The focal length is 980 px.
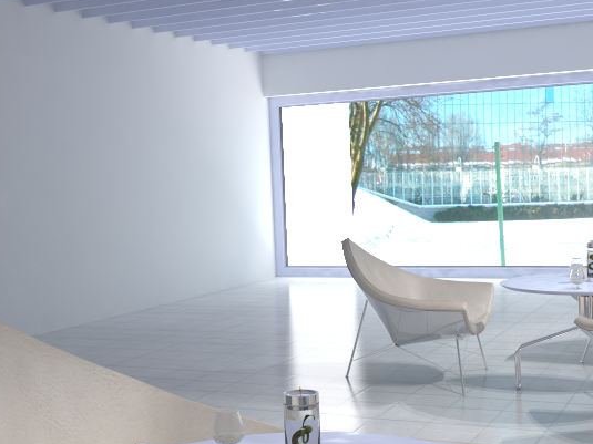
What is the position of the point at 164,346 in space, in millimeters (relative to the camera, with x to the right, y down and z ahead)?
(-889, 836, 6599)

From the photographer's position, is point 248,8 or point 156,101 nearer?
point 248,8

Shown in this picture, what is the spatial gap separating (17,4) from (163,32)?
6.51 feet

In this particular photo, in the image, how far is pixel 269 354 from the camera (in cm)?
611

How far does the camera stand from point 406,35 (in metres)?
10.0

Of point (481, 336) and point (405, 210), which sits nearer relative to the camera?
point (481, 336)

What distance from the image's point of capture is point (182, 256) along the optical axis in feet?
30.2

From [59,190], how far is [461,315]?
3.96 metres

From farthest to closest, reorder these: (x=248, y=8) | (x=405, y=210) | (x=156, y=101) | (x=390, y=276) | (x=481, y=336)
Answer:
(x=405, y=210) > (x=156, y=101) > (x=248, y=8) > (x=481, y=336) > (x=390, y=276)

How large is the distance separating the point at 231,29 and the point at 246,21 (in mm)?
493

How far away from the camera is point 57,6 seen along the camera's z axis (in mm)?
7561

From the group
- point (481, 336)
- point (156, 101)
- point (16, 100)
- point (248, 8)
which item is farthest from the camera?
point (156, 101)

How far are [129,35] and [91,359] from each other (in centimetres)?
338

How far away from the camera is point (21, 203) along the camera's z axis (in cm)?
719

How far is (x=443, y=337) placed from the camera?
194 inches

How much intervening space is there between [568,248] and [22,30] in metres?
6.73

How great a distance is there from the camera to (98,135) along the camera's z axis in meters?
8.06

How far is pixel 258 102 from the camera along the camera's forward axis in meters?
10.7

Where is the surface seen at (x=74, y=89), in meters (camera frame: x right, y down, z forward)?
(-1.76, -1.06, 7.79)

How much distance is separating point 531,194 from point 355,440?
9.70 metres

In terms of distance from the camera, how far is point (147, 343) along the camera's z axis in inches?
265

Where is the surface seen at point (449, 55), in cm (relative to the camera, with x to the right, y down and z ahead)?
(153, -166, 989)

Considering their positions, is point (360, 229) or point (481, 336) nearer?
point (481, 336)
